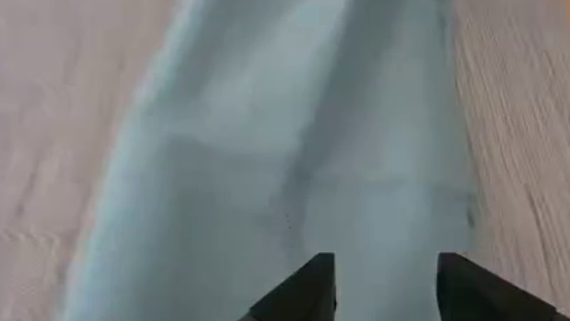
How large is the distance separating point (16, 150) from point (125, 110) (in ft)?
0.113

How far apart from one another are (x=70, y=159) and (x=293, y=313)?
10.7 cm

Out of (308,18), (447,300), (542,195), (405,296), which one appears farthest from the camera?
(308,18)

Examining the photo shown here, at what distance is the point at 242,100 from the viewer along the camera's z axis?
0.597 feet

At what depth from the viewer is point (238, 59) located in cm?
19.2

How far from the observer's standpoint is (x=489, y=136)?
18.6 cm

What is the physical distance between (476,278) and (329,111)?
111 millimetres

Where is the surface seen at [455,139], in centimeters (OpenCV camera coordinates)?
(7.1, -0.9, 18.2)

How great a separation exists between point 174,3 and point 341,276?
131mm

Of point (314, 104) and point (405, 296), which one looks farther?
point (314, 104)

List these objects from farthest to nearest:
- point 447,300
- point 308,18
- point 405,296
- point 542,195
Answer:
point 308,18 → point 542,195 → point 405,296 → point 447,300

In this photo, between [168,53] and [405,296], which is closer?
[405,296]

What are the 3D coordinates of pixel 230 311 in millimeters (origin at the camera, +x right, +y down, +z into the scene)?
(-17, 47, 140)

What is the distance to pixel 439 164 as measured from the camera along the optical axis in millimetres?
175

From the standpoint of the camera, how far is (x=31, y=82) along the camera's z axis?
165 mm

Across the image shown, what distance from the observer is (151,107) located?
170mm

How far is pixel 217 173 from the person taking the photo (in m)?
0.164

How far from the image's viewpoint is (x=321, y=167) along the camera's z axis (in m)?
0.170

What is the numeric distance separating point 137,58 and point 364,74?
0.297 feet

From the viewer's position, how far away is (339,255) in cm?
15.0

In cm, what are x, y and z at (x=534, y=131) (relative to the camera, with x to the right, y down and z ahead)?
(11.2, -1.4, 19.2)

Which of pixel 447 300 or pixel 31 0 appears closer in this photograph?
pixel 447 300

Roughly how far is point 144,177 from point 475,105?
0.139m
